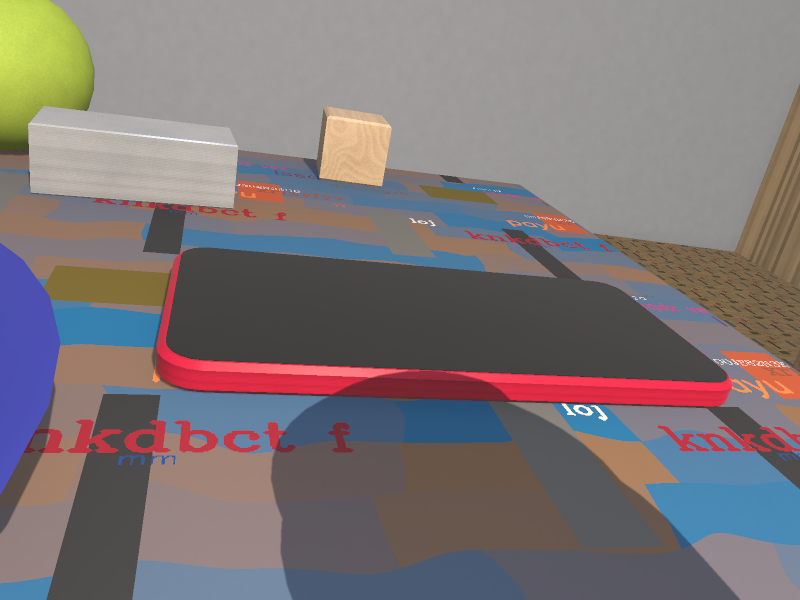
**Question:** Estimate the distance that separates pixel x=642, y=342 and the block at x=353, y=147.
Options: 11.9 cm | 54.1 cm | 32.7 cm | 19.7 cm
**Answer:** 19.7 cm

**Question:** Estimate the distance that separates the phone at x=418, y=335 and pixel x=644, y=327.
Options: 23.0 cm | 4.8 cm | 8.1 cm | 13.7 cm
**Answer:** 8.1 cm

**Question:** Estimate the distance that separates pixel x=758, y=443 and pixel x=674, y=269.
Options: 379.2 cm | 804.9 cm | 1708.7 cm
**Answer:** 379.2 cm

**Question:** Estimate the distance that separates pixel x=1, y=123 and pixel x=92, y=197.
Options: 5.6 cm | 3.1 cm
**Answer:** 5.6 cm

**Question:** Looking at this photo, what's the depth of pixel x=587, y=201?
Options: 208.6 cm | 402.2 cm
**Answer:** 402.2 cm

